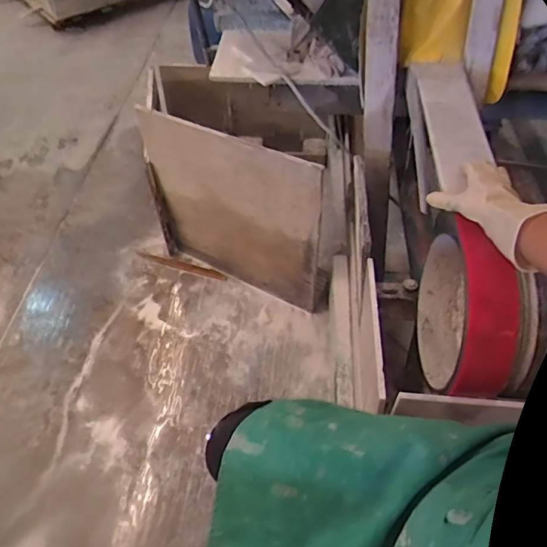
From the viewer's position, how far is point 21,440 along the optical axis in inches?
50.69

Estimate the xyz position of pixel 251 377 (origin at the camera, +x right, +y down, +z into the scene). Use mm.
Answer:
(-65, 311, 1428)

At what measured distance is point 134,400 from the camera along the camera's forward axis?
1.40 metres

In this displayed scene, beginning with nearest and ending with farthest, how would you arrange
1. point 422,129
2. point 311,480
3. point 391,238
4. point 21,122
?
point 311,480, point 422,129, point 391,238, point 21,122

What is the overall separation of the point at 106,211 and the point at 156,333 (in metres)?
0.62

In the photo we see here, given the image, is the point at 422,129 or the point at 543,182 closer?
the point at 422,129

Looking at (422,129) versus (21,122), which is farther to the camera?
(21,122)

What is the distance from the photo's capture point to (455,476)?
0.49 meters

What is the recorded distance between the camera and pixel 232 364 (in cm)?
143.4

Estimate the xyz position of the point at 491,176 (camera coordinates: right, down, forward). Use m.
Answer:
(0.325, -0.145, 0.714)

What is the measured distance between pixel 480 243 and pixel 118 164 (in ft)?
5.59

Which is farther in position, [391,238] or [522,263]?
[391,238]

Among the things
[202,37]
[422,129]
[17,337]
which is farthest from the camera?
[17,337]

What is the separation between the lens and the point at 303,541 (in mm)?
558

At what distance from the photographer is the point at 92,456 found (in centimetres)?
127.1

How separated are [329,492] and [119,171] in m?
1.73

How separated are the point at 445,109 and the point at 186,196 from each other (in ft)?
2.54

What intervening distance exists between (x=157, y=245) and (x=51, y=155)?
2.611 feet

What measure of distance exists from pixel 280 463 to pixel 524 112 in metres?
1.02

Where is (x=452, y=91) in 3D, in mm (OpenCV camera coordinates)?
(347, -353, 925)

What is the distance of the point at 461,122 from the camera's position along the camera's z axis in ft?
2.89

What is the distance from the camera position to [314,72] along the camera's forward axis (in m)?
1.11

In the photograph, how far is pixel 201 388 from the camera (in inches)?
56.21
